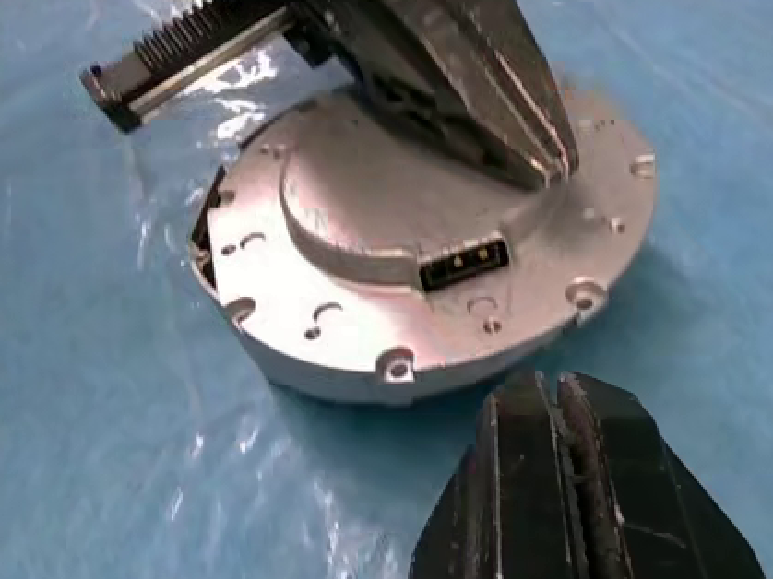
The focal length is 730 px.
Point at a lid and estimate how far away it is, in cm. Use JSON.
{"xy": [423, 262], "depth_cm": 13.4}
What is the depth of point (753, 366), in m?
0.148
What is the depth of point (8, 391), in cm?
18.7
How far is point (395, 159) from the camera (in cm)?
15.1
